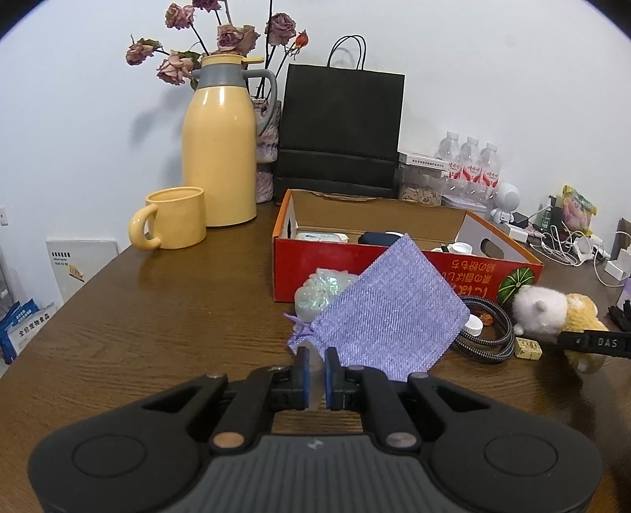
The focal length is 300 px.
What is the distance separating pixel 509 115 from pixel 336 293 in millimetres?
792

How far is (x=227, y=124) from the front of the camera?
16.20 inches

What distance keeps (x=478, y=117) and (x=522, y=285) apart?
57.3 centimetres

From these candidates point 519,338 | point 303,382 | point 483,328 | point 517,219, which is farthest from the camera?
point 517,219

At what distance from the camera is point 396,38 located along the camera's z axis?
20.27 inches

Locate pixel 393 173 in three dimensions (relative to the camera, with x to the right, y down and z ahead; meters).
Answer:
(0.169, -0.241, 0.587)

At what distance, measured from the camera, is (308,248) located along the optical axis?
268 mm

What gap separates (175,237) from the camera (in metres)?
0.393

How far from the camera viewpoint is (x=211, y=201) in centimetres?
45.9

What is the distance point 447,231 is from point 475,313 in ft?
0.814

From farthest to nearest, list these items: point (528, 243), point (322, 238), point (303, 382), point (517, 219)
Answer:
1. point (517, 219)
2. point (528, 243)
3. point (322, 238)
4. point (303, 382)

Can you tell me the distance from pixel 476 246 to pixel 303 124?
421mm

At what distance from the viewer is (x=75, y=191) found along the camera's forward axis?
0.705 metres

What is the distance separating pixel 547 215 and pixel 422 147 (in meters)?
0.464

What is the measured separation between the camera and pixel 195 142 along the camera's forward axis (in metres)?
0.413

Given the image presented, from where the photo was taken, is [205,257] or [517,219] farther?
[517,219]

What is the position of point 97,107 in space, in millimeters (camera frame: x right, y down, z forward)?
(-664, -539, 576)

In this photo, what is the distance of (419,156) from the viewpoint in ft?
1.729

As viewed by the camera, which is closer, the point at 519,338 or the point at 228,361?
the point at 228,361

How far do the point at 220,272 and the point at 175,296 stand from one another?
0.072m

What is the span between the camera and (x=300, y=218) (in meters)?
0.483

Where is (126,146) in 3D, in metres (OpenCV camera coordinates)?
(-0.551, -0.403, 0.649)

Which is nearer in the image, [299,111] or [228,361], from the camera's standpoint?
[228,361]
